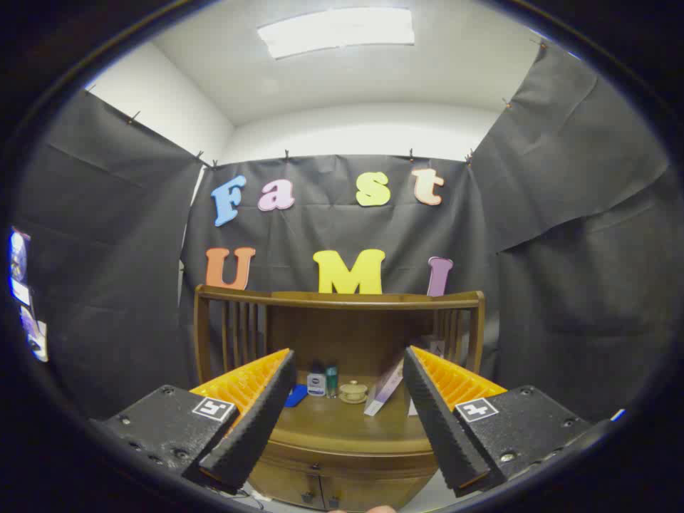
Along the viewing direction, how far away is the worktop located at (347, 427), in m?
about 0.43m

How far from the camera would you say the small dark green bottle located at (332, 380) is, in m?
about 0.62m

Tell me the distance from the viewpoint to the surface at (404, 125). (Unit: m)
about 1.71m

